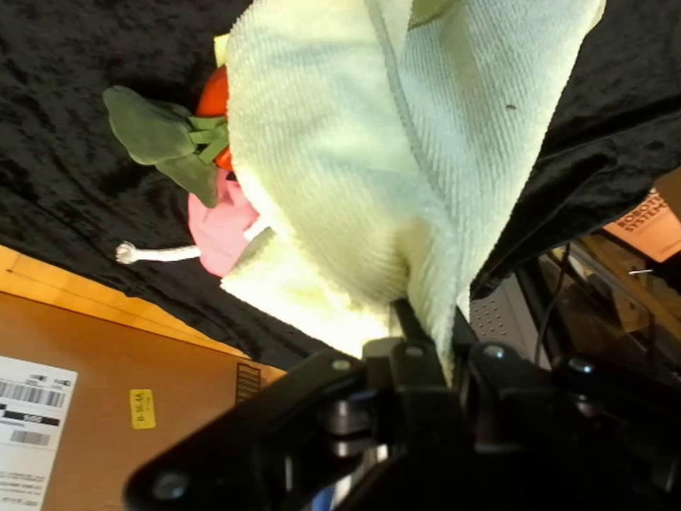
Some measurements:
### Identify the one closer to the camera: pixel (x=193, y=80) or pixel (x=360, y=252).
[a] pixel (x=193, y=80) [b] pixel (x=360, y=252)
b

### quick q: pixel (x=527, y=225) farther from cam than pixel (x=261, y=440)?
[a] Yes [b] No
a

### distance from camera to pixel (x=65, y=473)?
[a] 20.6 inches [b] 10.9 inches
a

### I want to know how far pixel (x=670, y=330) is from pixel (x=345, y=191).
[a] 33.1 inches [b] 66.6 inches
b

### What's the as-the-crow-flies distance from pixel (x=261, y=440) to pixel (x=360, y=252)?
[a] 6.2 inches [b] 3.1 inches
b

